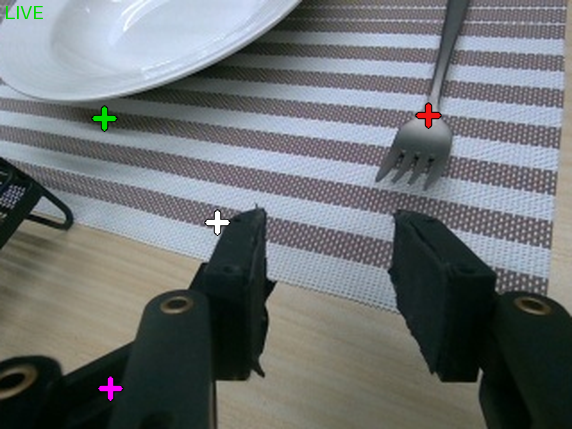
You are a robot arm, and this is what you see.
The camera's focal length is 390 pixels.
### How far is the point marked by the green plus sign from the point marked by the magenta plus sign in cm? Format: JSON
{"result_cm": 20.0}

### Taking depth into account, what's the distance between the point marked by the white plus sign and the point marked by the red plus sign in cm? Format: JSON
{"result_cm": 10.4}

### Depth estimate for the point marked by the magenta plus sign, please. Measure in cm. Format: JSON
{"result_cm": 6.5}

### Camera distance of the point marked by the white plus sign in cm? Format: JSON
{"result_cm": 17.0}

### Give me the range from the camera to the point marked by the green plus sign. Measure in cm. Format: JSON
{"result_cm": 22.8}

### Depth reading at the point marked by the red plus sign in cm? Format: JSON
{"result_cm": 17.0}

